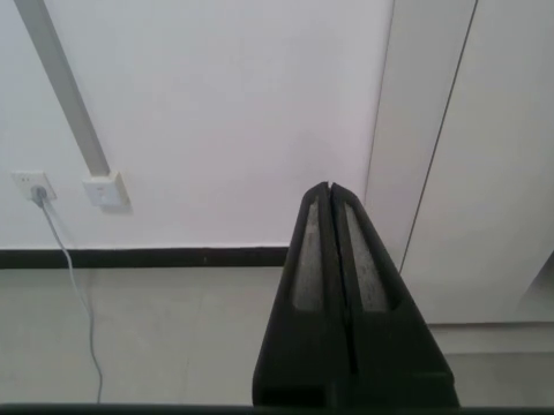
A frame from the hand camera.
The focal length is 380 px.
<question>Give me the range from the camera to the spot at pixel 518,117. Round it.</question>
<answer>The camera is 0.36 metres from the spot at pixel 518,117.</answer>
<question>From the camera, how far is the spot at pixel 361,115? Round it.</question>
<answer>0.62 metres, roughly.</answer>
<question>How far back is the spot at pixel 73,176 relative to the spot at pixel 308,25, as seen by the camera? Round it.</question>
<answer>0.16 metres behind.</answer>
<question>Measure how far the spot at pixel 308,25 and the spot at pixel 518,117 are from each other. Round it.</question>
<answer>About 0.32 metres apart.</answer>
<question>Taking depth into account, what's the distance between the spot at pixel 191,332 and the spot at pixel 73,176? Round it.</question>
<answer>The distance is about 0.37 metres.</answer>
